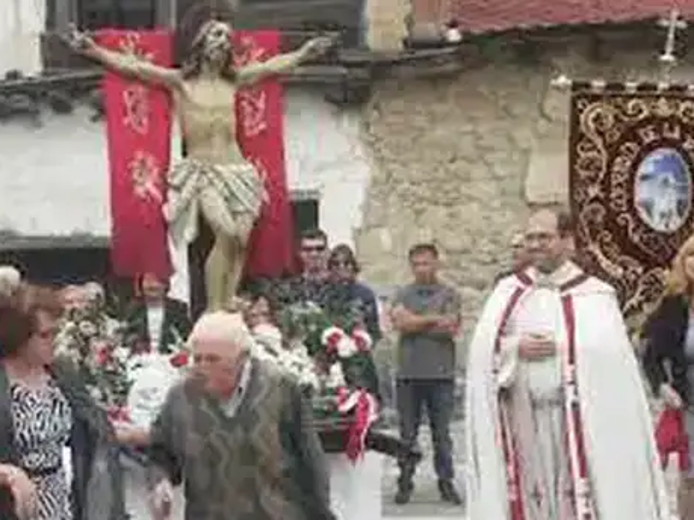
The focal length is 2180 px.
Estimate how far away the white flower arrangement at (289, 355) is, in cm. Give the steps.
Edges: (251, 332), (317, 376)
Actual size ≈ 35.1 cm
Size in pixels = √((317 - 251)² + (376 - 332)²) = 79 px
Distance = focal length × actual size / size in pixels = 2180 × 35.1 / 79 = 968.6 cm
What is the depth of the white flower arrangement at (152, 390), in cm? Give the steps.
Edges: (147, 354), (147, 426)
Actual size ≈ 31.7 cm
Size in pixels = 426 - 354 = 72 px
Distance = focal length × actual size / size in pixels = 2180 × 31.7 / 72 = 959.8 cm
